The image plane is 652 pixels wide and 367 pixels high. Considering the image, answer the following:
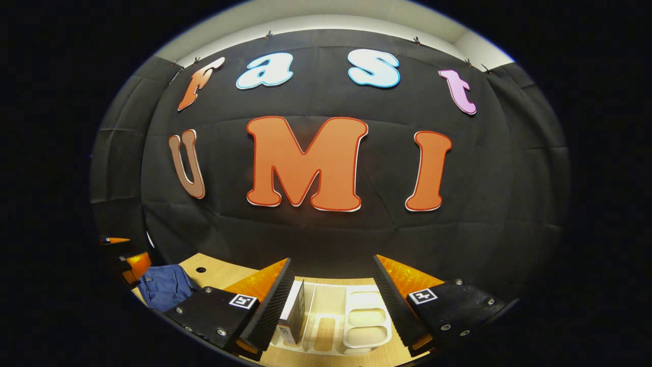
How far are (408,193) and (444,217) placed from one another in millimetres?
218

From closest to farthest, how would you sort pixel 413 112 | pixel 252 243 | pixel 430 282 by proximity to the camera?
pixel 430 282
pixel 413 112
pixel 252 243

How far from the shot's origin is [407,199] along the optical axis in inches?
18.32

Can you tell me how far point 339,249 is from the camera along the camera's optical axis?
0.53 metres

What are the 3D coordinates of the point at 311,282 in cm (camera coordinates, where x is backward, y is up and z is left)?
(-56.3, -43.1, 6.2)

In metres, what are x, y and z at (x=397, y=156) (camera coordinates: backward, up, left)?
(-0.432, 0.105, -0.204)

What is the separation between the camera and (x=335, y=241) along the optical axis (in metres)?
0.52

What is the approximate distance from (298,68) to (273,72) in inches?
3.60

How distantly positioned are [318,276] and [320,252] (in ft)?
0.54

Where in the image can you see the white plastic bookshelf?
(364,326)

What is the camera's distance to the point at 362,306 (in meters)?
0.28

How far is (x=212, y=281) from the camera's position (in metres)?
0.44

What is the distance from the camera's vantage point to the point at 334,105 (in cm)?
40.9

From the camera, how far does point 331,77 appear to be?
398mm

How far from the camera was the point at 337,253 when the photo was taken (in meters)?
0.54

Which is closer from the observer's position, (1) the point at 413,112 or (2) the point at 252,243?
(1) the point at 413,112

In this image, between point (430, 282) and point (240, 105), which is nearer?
point (430, 282)

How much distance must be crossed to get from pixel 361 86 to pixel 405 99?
0.480 feet
